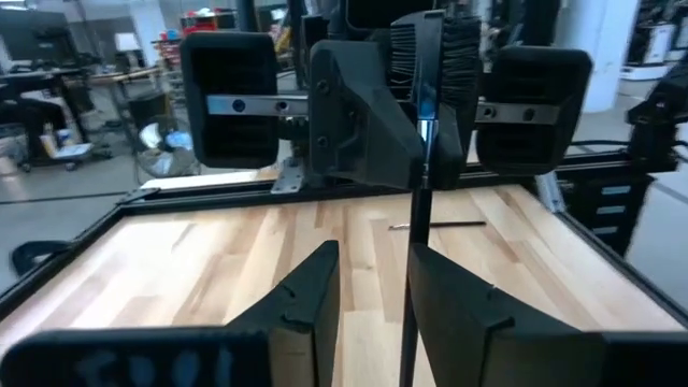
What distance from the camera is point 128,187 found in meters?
2.91

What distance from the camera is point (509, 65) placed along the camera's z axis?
161 millimetres

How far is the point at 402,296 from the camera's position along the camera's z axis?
391mm

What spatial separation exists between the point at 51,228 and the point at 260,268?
107.59 inches

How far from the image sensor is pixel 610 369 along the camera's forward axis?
38 mm

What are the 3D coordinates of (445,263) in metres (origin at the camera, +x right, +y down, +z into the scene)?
(0.025, 0.017, 0.088)

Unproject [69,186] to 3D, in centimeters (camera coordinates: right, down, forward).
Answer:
(-245.5, -9.0, 304.4)

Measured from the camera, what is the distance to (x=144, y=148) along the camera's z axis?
3.11 metres

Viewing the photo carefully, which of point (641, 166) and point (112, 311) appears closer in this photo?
point (112, 311)

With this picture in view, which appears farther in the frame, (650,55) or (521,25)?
(650,55)

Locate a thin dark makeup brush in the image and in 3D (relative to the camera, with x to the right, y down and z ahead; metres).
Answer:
(458,224), at (0.165, 0.041, 0.517)

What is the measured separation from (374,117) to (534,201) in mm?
529

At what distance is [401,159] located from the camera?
4.11 inches

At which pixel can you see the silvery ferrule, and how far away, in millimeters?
(426, 130), 112 millimeters

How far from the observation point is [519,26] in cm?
51.9

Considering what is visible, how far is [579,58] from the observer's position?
15.7 centimetres

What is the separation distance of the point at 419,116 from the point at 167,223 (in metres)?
0.58

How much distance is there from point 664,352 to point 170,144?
130.43 inches
